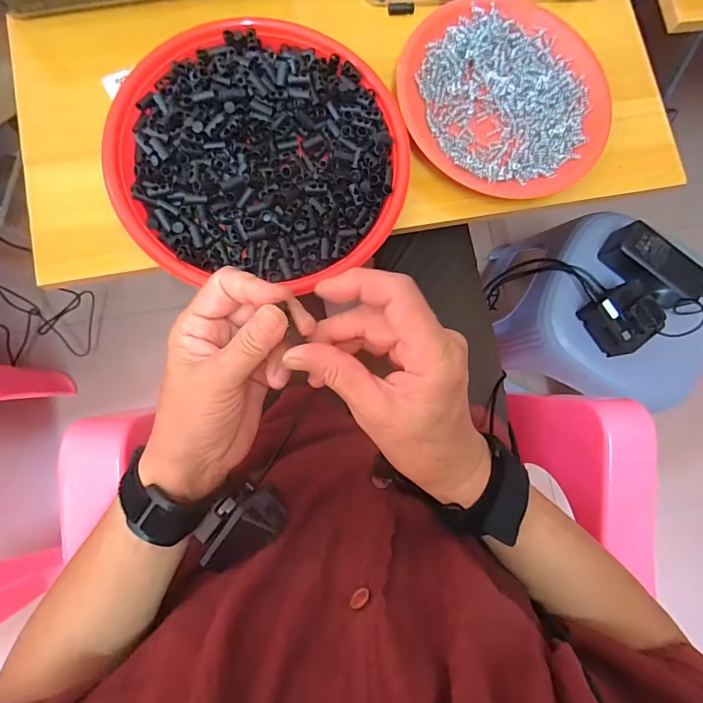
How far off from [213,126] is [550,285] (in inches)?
19.38

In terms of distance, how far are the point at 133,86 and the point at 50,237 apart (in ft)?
0.465

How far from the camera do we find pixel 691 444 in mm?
1221

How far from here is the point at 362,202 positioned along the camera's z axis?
34.8 cm

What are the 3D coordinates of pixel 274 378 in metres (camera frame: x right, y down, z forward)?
(-0.042, 0.014, 0.237)

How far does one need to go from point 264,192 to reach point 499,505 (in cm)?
28.5

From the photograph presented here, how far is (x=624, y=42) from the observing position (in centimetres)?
42.7

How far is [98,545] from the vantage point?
25.9 cm

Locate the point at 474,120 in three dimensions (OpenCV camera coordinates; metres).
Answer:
(0.114, -0.215, 0.390)

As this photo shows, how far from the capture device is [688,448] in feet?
4.022

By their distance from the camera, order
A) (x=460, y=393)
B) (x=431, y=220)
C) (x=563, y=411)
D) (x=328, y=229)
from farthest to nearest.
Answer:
(x=563, y=411), (x=431, y=220), (x=328, y=229), (x=460, y=393)

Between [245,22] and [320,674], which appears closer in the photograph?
[320,674]

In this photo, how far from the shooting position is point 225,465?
0.848ft

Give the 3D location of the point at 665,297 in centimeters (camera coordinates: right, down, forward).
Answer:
(45.7, -8.0, 62.1)

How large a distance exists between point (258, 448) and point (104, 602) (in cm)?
15.3

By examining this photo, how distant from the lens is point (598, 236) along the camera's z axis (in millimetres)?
617

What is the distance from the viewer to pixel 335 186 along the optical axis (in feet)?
1.145

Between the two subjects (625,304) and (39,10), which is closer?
(39,10)

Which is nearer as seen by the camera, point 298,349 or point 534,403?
point 298,349

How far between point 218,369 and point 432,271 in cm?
32.4

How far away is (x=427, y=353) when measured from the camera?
0.209 metres

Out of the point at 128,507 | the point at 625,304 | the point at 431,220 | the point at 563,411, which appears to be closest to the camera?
the point at 128,507

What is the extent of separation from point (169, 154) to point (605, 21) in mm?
457
